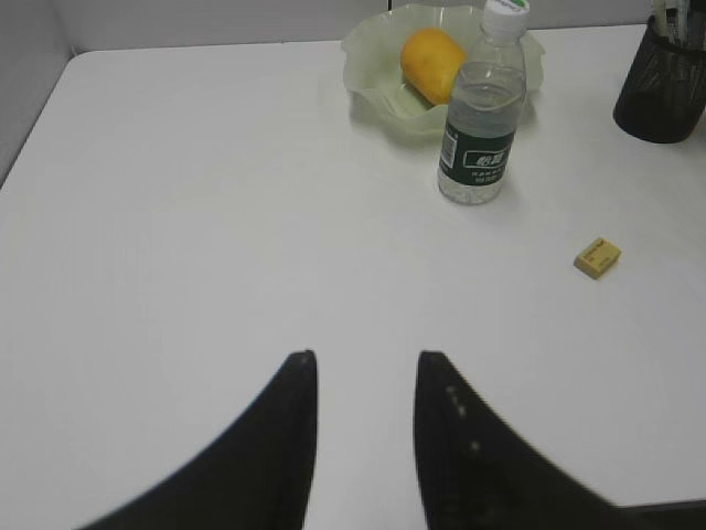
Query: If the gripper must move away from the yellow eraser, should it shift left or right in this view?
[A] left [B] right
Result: A
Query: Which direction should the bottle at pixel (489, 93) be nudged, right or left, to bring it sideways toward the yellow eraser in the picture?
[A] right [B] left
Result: A
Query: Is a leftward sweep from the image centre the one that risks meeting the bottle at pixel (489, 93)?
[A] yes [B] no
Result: B
